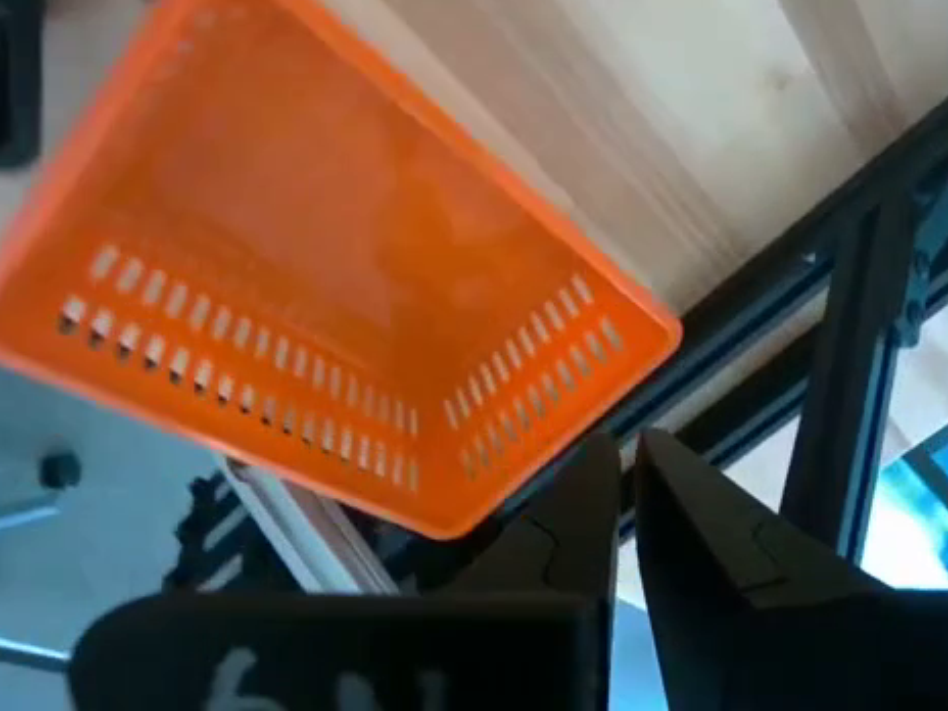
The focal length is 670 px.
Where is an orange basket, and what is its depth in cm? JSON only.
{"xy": [309, 325], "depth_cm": 23.8}
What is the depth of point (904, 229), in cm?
24.9
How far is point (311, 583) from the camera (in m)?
0.273
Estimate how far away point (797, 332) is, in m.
0.306
